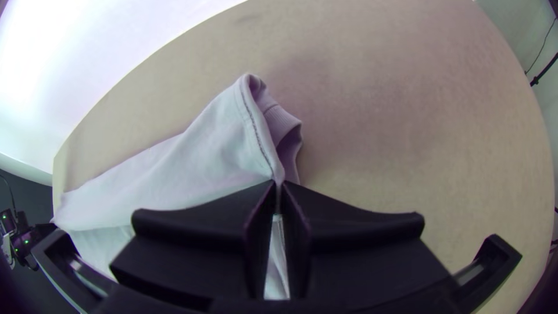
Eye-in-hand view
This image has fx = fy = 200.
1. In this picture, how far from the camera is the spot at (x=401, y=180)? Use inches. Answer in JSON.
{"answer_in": 4.3}
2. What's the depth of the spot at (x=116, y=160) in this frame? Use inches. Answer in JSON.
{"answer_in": 7.8}
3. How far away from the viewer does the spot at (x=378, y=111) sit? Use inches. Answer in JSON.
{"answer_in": 5.0}
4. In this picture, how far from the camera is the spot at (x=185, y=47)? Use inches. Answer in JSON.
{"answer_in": 8.4}
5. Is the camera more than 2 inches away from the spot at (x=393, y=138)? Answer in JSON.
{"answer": true}
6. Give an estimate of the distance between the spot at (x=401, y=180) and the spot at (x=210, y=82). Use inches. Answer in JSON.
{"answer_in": 7.1}
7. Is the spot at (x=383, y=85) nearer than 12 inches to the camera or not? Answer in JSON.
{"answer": true}
